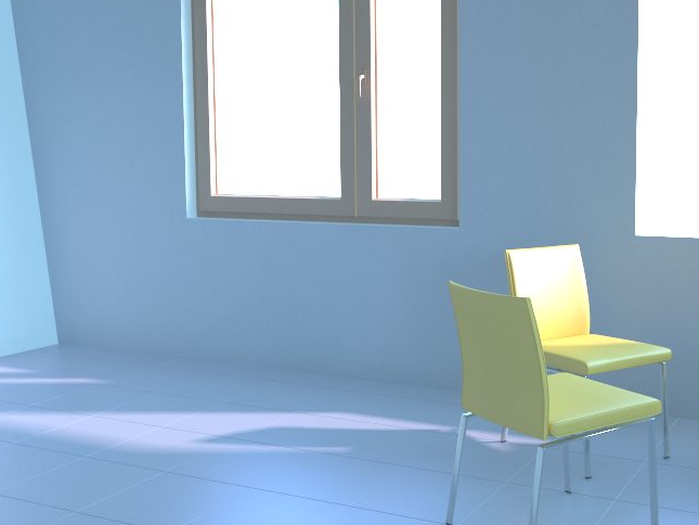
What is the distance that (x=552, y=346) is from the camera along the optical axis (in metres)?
3.30

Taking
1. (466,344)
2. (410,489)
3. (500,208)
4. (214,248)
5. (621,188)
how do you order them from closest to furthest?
(466,344) < (410,489) < (621,188) < (500,208) < (214,248)

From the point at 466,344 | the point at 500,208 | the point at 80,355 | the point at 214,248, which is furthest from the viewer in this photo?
the point at 80,355

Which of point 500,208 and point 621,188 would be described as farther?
point 500,208

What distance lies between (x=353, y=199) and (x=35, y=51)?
6.76 ft

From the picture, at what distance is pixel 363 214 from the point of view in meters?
4.39

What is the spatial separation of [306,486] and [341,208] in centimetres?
166

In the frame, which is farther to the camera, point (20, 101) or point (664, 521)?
point (20, 101)

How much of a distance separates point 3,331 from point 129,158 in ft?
3.61

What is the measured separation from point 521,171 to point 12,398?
7.78 ft

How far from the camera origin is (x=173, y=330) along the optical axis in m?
4.96

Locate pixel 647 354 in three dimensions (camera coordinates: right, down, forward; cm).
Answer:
(99, 31, 316)

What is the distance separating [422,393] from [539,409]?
1772mm

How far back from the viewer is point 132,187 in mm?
4994

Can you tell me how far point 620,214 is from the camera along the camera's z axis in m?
3.74

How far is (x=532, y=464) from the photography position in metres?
3.22

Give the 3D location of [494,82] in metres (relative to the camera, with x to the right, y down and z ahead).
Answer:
(0.60, -0.74, 3.94)

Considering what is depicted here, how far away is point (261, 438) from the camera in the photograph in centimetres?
359

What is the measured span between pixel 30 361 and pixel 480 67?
2.69m

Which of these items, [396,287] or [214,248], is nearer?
[396,287]

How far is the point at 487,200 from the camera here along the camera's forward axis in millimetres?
4016

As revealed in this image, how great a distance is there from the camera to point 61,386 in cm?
443

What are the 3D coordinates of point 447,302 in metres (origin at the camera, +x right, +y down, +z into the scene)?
(0.42, 0.17, 4.17)
